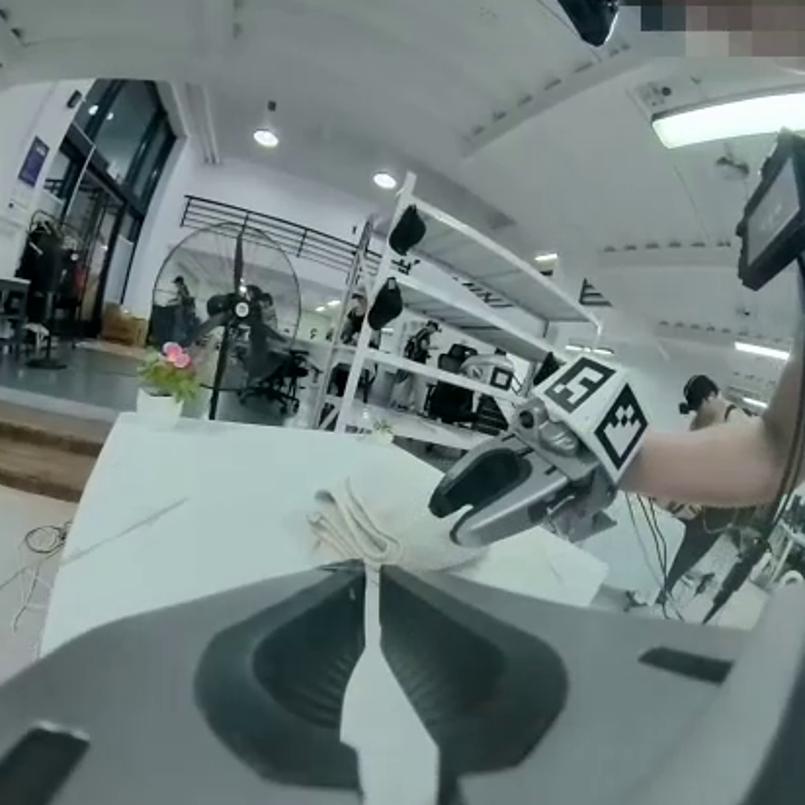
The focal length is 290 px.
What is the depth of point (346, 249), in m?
6.697
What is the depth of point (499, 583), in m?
0.321
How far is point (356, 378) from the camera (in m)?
1.479
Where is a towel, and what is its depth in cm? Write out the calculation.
Pixel: (356, 520)
Opposite edges: (317, 498), (461, 564)
Size in pixels = sqrt((461 - 317)^2 + (564 - 498)^2) = 158 px
Actual size: about 22.0 cm
Distance = focal length * actual size / size in pixels = 290 * 22.0 / 158 = 40.4 cm
